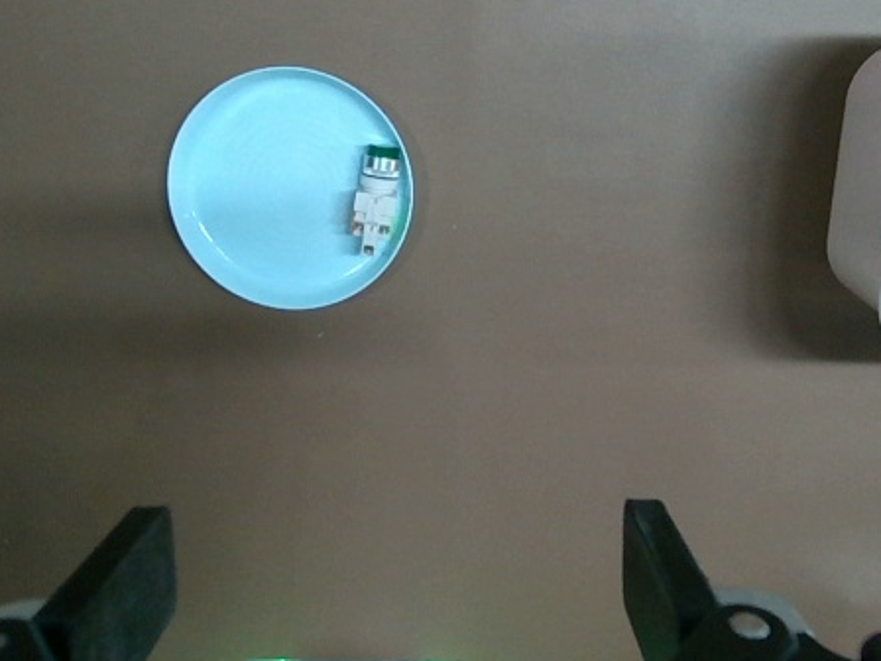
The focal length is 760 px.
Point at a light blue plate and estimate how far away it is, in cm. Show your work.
Pixel: (268, 154)
Edge pixels: (168, 187), (411, 187)
Apparent size = 411 − 168 = 243 px
Physical size ≈ 18.6 cm
Depth = focal length × physical size ÷ apparent size = 760 × 18.6 ÷ 243 = 58.2 cm
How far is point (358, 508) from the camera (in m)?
0.651
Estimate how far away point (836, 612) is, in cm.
67.2
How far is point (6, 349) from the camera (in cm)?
61.9
